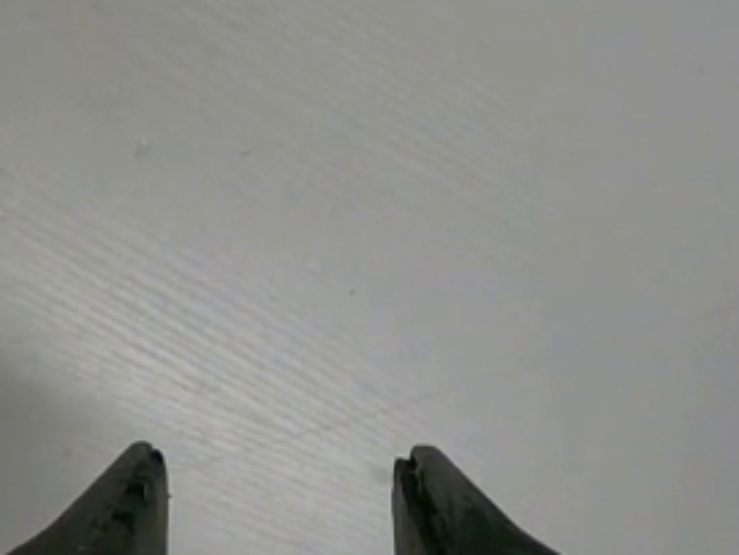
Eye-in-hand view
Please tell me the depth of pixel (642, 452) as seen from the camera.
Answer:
I'd say 39cm.
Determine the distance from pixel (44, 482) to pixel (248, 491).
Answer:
About 6cm apart.
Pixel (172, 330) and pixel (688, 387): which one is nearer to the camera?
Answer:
Pretty sure it's pixel (172, 330).
